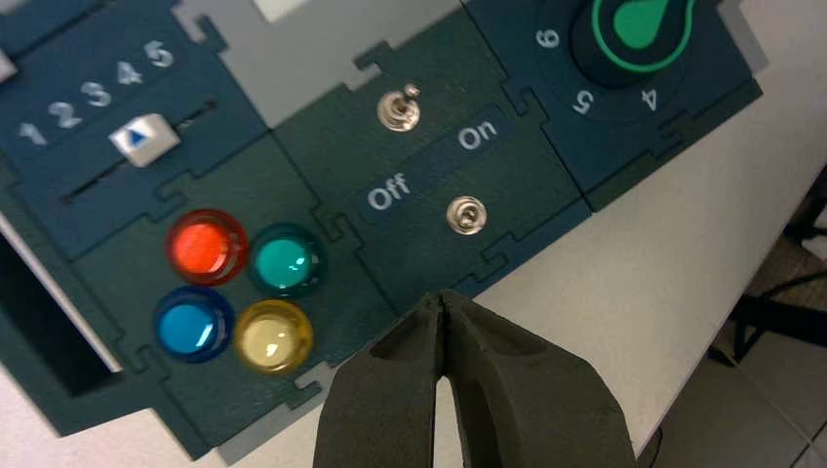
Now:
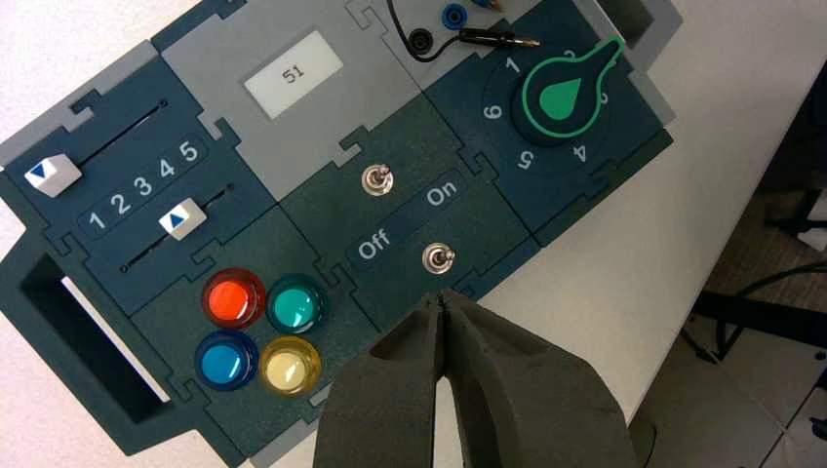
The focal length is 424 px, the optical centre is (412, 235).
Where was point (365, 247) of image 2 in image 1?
[377, 194]
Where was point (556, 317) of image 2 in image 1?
[584, 303]
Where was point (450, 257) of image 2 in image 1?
[481, 216]
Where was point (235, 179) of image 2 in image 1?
[218, 96]
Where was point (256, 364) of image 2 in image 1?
[232, 331]
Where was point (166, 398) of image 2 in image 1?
[117, 368]
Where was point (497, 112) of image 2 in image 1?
[553, 39]
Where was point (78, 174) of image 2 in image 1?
[13, 70]
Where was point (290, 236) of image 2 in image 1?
[283, 174]
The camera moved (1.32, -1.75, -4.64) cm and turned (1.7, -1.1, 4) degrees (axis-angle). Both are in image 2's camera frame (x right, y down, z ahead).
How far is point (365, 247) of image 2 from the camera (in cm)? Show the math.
Same point in image 1: (377, 194)
Lens distortion: small
Corrected for the turn = (377, 194) rotated by (-1.7, 1.1, -4) degrees = (383, 209)
Disparity in y = 209 - 247 = -38 px
Pixels from centre = 209 - 235 = -26 px
Depth = (focal length * move down - pixels from centre * move ahead) / disparity = (424 * (-1.75) - (-26) * (-4.64)) / (-38) = (-742 - 120.64) / (-38) = -862.64 / (-38) = 22.7 cm
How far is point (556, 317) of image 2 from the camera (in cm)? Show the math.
Same point in image 1: (584, 303)
Lens distortion: small
Corrected for the turn = (584, 303) rotated by (-1.7, 1.1, -4) degrees = (599, 304)
Disparity in x = 599 - 556 = 43 px
Pixels from centre = 599 - 412 = 187 px
Depth = (focal length * move right - pixels from centre * move ahead) / disparity = (424 * 1.32 - 187 * (-4.64)) / 43 = (559.68 - (-867.68)) / 43 = 1427.36 / 43 = 33.2 cm
